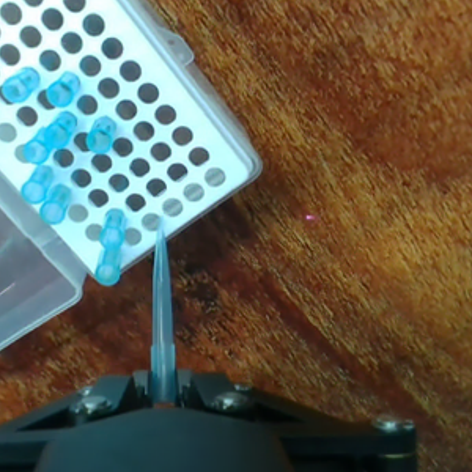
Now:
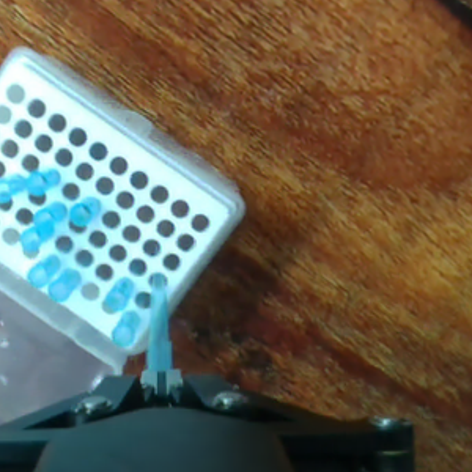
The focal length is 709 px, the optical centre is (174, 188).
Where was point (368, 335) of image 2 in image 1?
[316, 295]
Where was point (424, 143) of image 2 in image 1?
[436, 131]
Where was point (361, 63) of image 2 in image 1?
[407, 30]
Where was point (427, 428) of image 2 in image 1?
[339, 387]
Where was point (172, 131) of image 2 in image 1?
[188, 43]
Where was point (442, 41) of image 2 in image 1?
out of view
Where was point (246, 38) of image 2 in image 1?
out of view
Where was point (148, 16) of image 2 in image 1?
out of view
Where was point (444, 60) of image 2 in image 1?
out of view
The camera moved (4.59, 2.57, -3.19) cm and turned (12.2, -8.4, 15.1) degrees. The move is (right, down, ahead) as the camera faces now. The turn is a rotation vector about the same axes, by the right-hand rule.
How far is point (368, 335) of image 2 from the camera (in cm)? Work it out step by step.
In image 1: (316, 295)
Lens distortion: small
With the camera's turn undone = (316, 295) rotated by (-12.2, 8.4, -15.1) degrees = (485, 404)
Parallax in x = 485 - 368 = 117 px
Pixels from centre = 485 - 174 = 311 px
Depth = (focal length * move right - pixels from centre * move ahead) / parallax = (709 * 4.59 - 311 * (-3.19)) / 117 = (3254.31 - (-992.09)) / 117 = 4246.4 / 117 = 36.3 cm
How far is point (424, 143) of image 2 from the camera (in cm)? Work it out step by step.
In image 1: (436, 131)
Lens distortion: small
With the camera's turn undone = (436, 131) rotated by (-12.2, 8.4, -15.1) degrees = (553, 197)
Parallax in x = 553 - 424 = 129 px
Pixels from centre = 553 - 174 = 379 px
Depth = (focal length * move right - pixels from centre * move ahead) / parallax = (709 * 4.59 - 379 * (-3.19)) / 129 = (3254.31 - (-1209.01)) / 129 = 4463.32 / 129 = 34.6 cm
